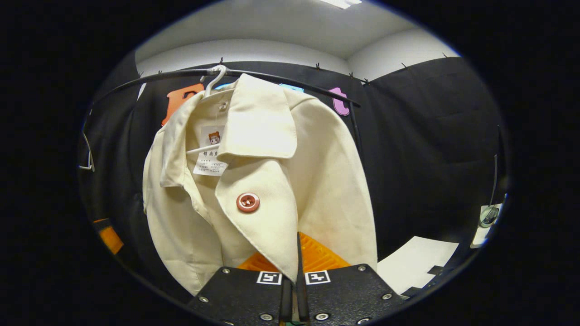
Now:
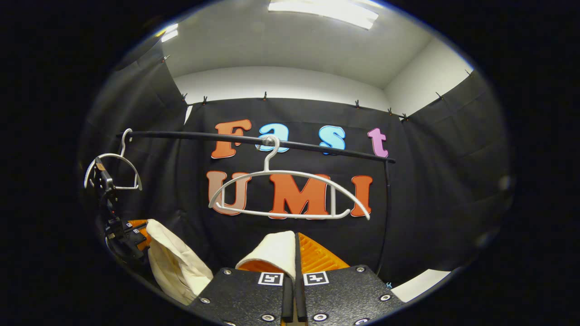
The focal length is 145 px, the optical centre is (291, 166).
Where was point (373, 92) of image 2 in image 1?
[336, 61]
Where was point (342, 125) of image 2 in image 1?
[301, 84]
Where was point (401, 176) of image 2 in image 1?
[365, 136]
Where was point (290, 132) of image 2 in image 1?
hidden
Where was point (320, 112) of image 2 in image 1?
[277, 73]
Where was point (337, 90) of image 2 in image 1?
[297, 58]
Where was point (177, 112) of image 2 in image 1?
[131, 91]
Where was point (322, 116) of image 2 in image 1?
[279, 75]
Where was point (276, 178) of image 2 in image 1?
hidden
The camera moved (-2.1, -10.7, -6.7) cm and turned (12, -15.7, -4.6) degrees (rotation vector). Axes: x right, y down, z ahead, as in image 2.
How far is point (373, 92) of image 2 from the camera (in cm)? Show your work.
Same point in image 1: (336, 61)
Lens distortion: too large to triangulate
Estimated depth ~ 202.0 cm
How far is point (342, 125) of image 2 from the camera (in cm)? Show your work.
Same point in image 1: (301, 84)
Lens distortion: too large to triangulate
Estimated depth ~ 103.9 cm
